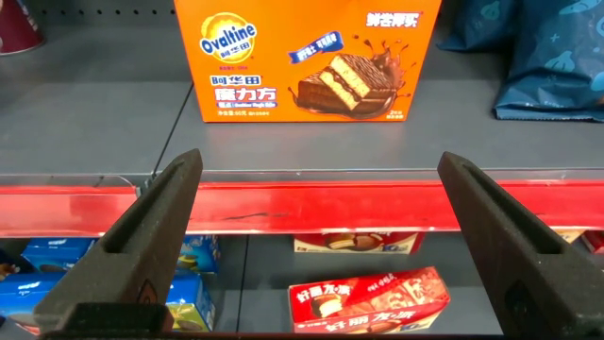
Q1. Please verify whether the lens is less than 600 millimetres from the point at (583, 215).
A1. Yes.

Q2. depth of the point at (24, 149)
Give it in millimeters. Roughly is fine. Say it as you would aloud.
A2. Two hundred seventy-six millimetres.

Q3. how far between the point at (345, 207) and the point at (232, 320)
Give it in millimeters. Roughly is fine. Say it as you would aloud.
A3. Four hundred sixty-nine millimetres.

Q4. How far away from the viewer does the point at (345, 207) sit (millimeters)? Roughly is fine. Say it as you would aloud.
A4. Two hundred sixty-four millimetres.

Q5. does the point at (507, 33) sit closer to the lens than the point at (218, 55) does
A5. No.

